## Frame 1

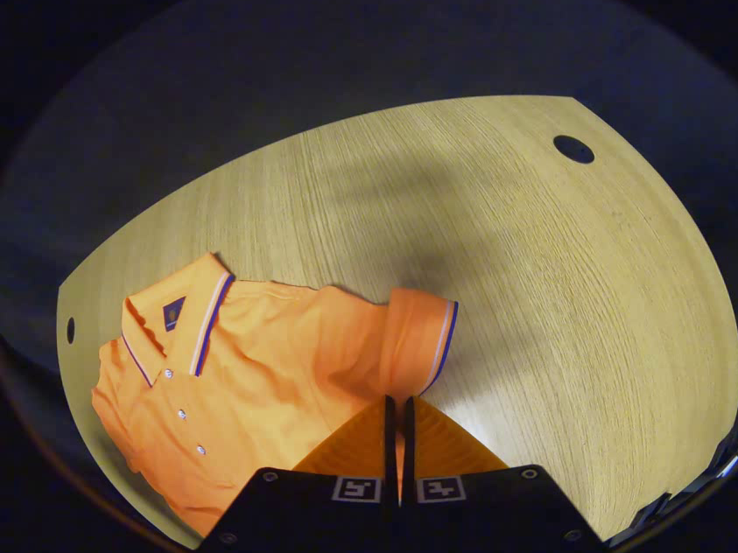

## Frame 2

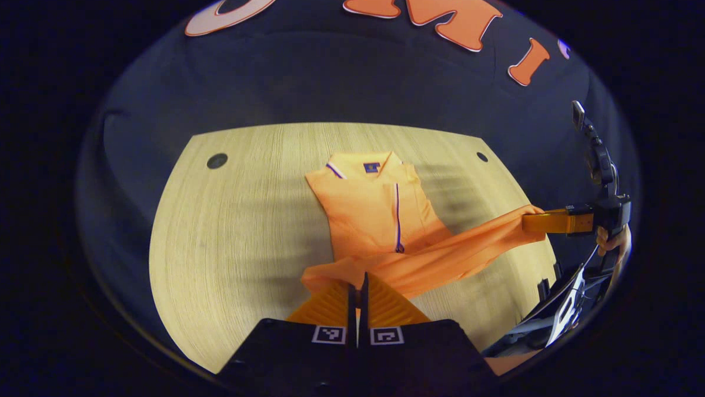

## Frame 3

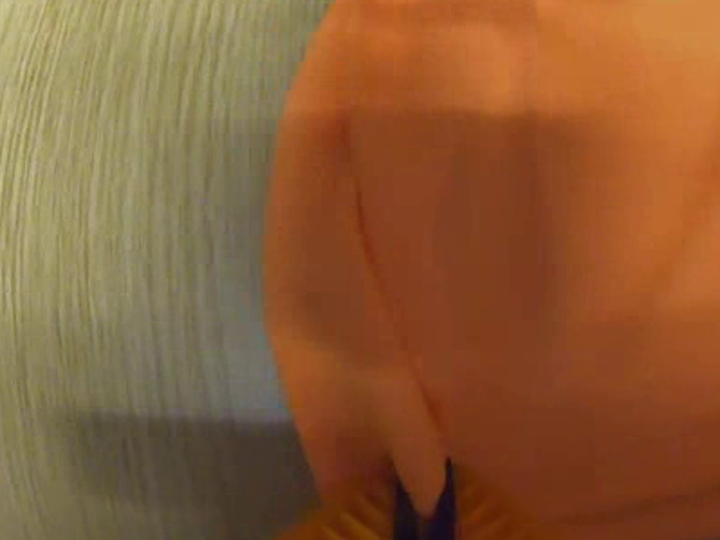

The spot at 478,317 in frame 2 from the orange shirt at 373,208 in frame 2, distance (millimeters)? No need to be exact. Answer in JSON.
{"result_mm": 338}

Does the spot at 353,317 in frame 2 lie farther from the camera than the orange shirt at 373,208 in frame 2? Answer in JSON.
{"result": false}

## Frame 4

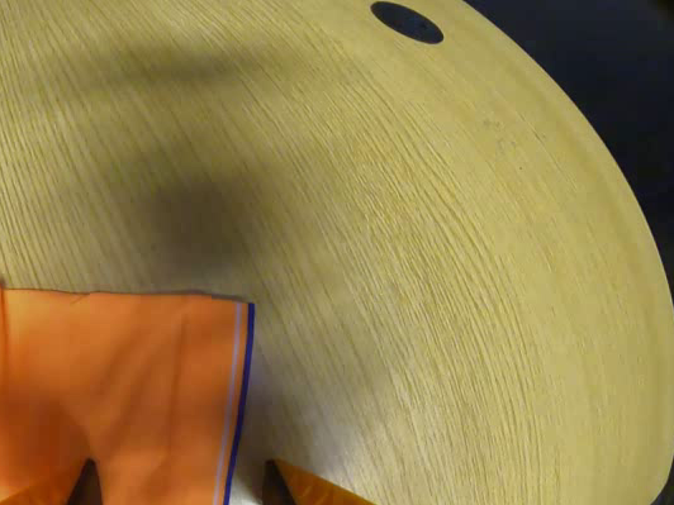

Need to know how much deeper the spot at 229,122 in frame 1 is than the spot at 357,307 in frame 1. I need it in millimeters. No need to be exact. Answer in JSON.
{"result_mm": 48}

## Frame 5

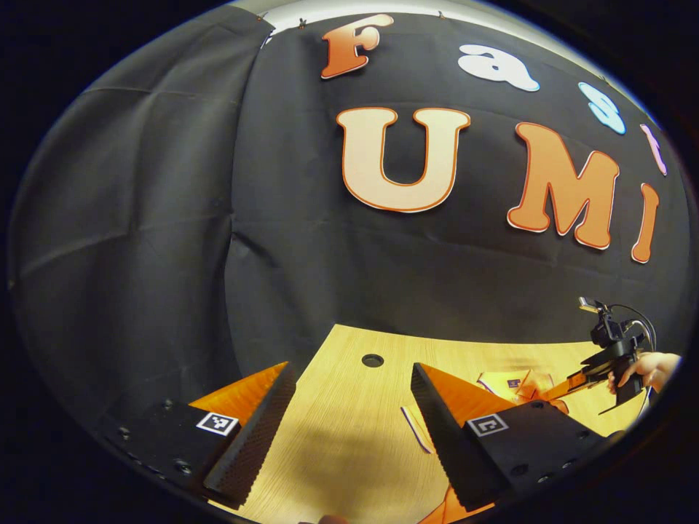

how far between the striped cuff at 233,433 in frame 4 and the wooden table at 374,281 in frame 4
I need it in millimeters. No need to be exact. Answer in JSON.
{"result_mm": 88}

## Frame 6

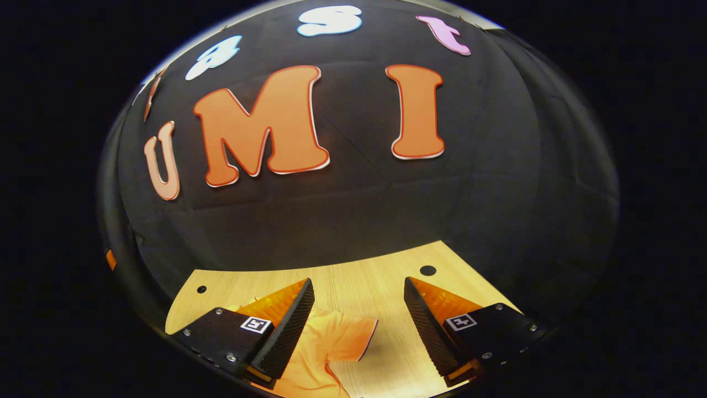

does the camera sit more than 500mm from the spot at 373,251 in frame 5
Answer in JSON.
{"result": true}

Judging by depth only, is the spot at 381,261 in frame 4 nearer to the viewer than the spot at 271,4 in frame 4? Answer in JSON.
{"result": true}

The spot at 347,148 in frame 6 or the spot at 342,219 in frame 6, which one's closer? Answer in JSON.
{"result": "spot at 347,148 in frame 6"}

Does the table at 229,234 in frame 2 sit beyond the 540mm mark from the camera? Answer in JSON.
{"result": false}

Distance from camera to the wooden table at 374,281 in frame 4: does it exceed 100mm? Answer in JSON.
{"result": true}

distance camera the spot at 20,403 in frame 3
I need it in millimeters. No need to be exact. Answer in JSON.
{"result_mm": 148}

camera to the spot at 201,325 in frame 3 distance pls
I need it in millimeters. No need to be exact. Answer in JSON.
{"result_mm": 151}

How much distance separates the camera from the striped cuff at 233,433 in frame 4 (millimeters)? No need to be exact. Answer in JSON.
{"result_mm": 129}

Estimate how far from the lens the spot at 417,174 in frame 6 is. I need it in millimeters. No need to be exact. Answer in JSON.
{"result_mm": 490}

